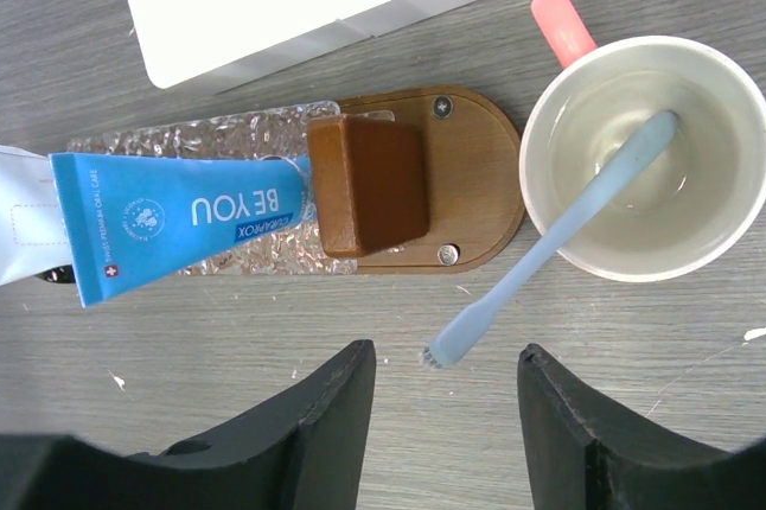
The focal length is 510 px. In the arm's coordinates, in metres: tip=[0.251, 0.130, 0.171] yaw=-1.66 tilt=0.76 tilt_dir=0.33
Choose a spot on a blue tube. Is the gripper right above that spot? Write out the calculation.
Blue tube: pixel (160, 212)
Going straight down, the gripper lands at: (442, 353)
Gap right in the image: about -0.099 m
Gap up in the image: about 0.038 m
Image right, in the arm's axes = (cos(yaw), sin(yaw)) = (cos(-1.66), sin(-1.66)) = (-0.089, -0.996)
Image up, in the arm's axes = (-sin(yaw), cos(yaw)) = (0.996, -0.089)
Move = gap right * image right + gap up * image up = -0.099 * (-0.089, -0.996) + 0.038 * (0.996, -0.089) = (0.047, 0.095) m
Goal = tip + move = (0.251, 0.130) + (0.047, 0.095) = (0.298, 0.225) m
Distance to move = sqrt(0.047^2 + 0.095^2) = 0.106 m
Lined up (within 0.02 m)? 0.106 >= 0.02, so no
